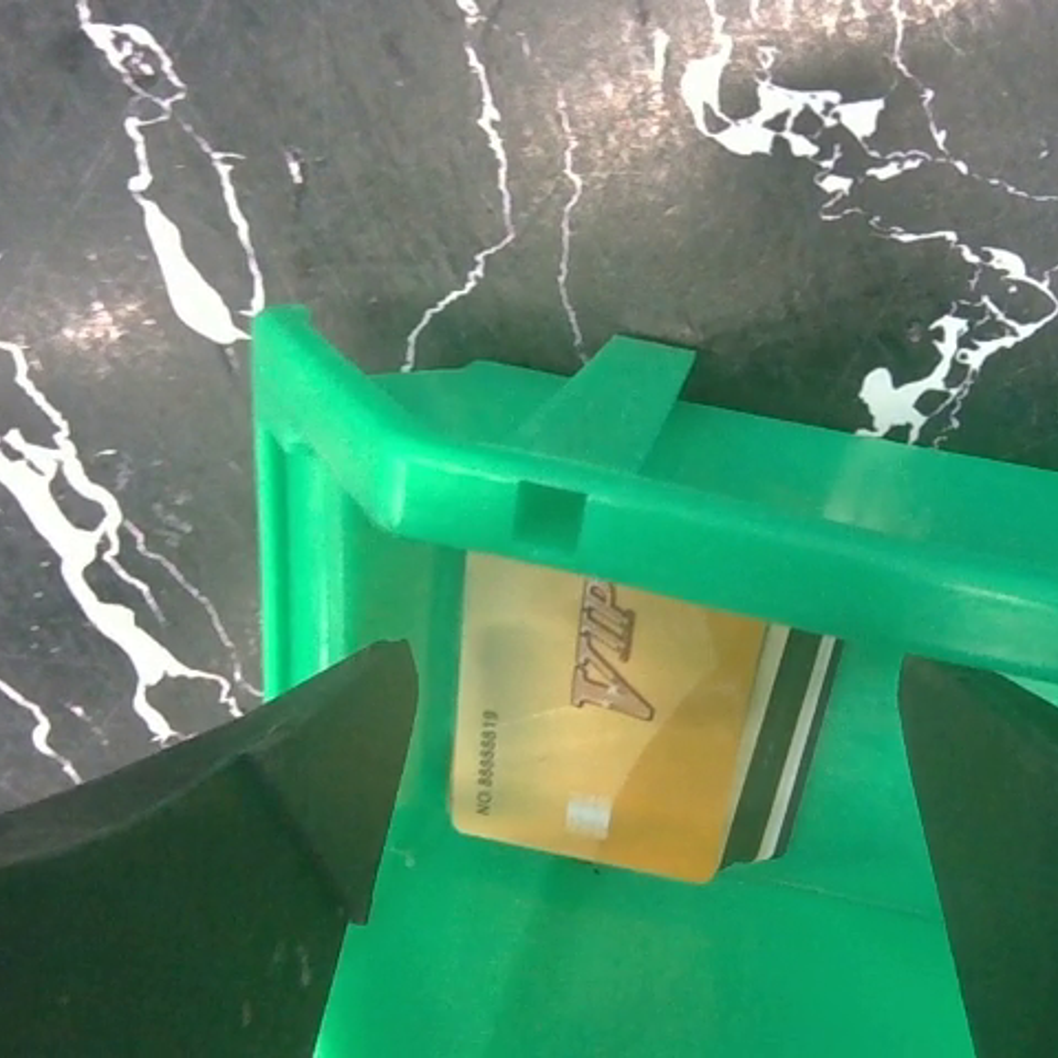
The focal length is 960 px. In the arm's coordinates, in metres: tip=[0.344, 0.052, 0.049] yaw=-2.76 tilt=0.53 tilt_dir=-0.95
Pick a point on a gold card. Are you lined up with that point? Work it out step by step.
Gold card: at (605, 671)
Where the gripper would land: (671, 605)
Gap right in the picture ≈ -0.012 m
Gap up in the picture ≈ -0.014 m
Picture right, in the arm's axes = (cos(yaw), sin(yaw)) = (cos(-2.76), sin(-2.76)) = (-0.928, -0.372)
Picture up, in the arm's axes = (-sin(yaw), cos(yaw)) = (0.372, -0.928)
Move = gap right × picture right + gap up × picture up = -0.012 × (-0.928, -0.372) + (-0.014) × (0.372, -0.928) = (0.006, 0.017) m
Goal = tip + move = (0.344, 0.052) + (0.006, 0.017) = (0.350, 0.069) m
Distance to move = √(0.006² + 0.017²) = 0.018 m
Lined up (within 0.02 m)? 0.018 < 0.02, so yes
